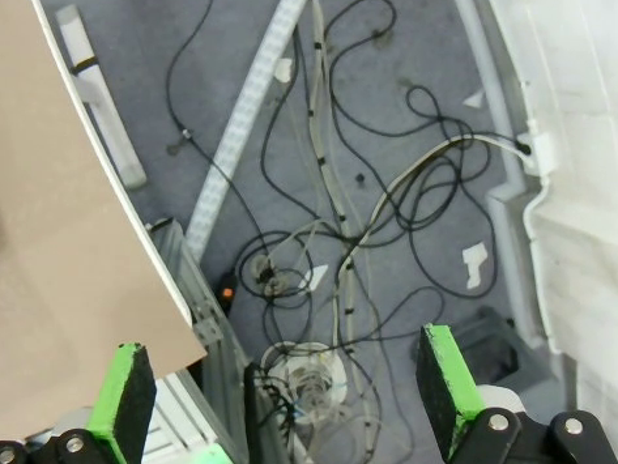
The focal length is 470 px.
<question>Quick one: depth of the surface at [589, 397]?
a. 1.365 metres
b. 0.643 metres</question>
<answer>a</answer>
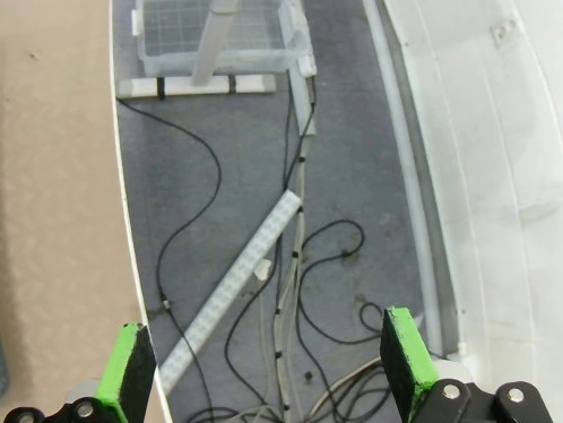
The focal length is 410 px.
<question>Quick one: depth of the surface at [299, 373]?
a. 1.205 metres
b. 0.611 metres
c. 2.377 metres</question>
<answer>a</answer>
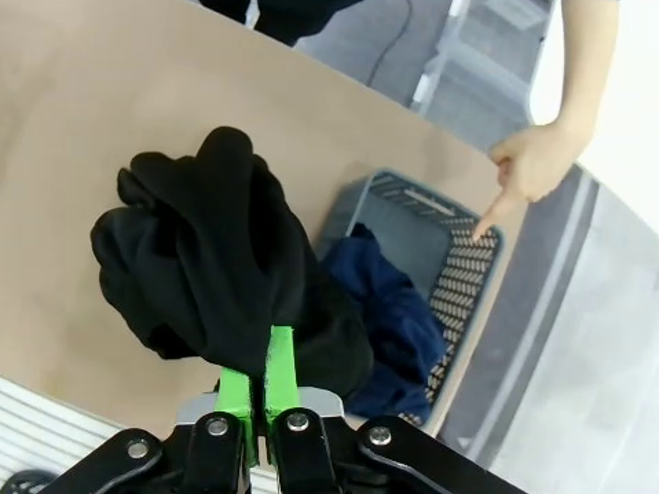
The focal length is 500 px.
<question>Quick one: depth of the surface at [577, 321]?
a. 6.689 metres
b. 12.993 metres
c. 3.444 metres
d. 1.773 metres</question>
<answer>d</answer>
